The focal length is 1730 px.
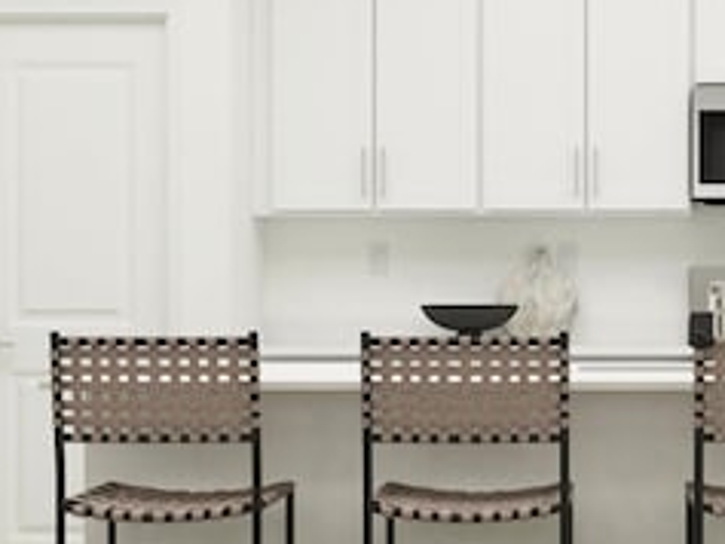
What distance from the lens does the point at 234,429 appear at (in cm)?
383

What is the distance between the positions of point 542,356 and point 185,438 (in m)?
0.80

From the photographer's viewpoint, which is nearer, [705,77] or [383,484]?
[383,484]

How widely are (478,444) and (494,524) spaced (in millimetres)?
196

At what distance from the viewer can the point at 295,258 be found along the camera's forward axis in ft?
22.0

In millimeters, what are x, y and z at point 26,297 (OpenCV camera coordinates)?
(-1148, 91, 6208)

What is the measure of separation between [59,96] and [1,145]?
260mm

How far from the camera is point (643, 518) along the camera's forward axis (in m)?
4.11

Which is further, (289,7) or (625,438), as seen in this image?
(289,7)

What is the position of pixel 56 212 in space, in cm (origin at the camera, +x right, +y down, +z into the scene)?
(-104, -20, 620)

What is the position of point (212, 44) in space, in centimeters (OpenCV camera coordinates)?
(-51, -78, 610)

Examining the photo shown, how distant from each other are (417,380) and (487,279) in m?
2.93

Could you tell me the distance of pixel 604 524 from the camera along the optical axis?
4126 mm

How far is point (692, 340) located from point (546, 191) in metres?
0.80

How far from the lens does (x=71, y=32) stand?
20.3 ft

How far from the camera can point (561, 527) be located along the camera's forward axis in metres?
3.83

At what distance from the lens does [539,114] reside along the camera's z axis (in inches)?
248

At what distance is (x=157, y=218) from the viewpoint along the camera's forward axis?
6152mm

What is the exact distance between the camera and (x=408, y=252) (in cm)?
666

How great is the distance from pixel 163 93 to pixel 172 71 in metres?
0.09
